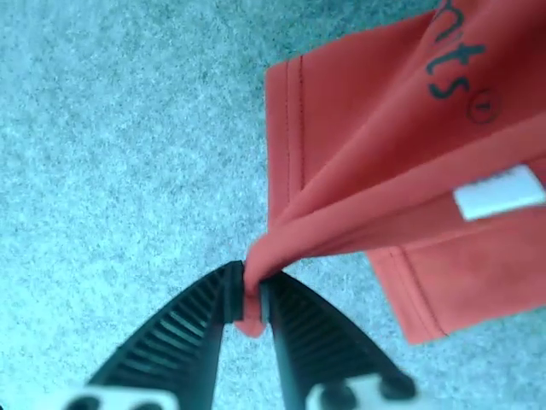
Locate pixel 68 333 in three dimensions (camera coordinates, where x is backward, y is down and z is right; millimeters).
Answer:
(-282, 93, -148)

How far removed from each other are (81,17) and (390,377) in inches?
9.00

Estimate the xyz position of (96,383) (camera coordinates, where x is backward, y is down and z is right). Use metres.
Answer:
(-0.078, 0.036, -0.035)

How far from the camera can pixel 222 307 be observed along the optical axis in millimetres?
115

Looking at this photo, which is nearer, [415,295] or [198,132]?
[415,295]

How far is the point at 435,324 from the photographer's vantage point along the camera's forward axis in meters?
0.184

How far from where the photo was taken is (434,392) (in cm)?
21.8

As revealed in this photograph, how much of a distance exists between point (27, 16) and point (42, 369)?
25.3cm

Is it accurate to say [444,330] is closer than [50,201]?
Yes

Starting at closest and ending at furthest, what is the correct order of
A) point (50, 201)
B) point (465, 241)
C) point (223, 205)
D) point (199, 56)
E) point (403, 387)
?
point (403, 387), point (465, 241), point (199, 56), point (223, 205), point (50, 201)

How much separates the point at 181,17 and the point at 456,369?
0.236 m

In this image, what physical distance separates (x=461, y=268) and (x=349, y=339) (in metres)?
0.111

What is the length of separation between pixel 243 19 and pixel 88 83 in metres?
0.099

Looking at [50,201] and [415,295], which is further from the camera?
[50,201]

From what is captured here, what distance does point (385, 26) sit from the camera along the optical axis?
0.164 m

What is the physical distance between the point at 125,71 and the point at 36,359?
23.6 cm

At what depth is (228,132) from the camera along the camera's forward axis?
0.678 feet

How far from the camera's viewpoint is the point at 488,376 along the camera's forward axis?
20.7cm

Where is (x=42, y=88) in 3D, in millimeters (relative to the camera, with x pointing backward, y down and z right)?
(-229, -70, -136)

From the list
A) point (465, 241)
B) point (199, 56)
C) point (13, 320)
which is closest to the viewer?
point (465, 241)

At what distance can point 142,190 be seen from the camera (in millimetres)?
232

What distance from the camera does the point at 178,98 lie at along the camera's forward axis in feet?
0.684

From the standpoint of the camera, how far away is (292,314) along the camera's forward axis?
0.106 m
